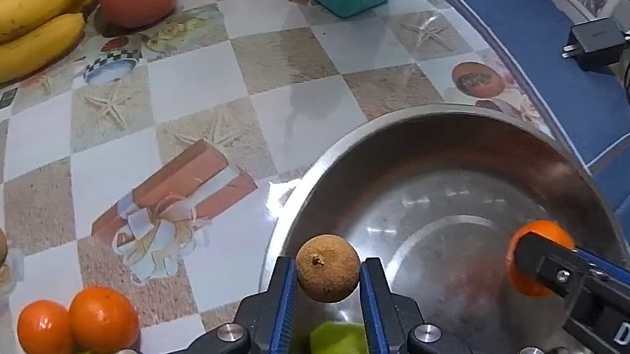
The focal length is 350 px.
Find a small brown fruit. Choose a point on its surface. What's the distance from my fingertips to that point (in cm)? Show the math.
Where the fingertips would meet: at (322, 265), depth ≈ 13.1 cm
Small brown fruit: at (328, 268), depth ≈ 12.1 cm
Ahead = object depth - fingertip depth = 12.1 - 13.1 = -1.0 cm
Right of the fingertips ≈ 0.2 cm
Down from the fingertips ≈ -0.2 cm
Distance = sqrt(ahead^2 + right^2 + down^2) = sqrt((-1.0)^2 + 0.2^2 + (-0.2)^2) = 1.0 cm
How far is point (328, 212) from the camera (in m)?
0.179
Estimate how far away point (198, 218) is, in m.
0.186
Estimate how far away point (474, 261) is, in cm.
19.1
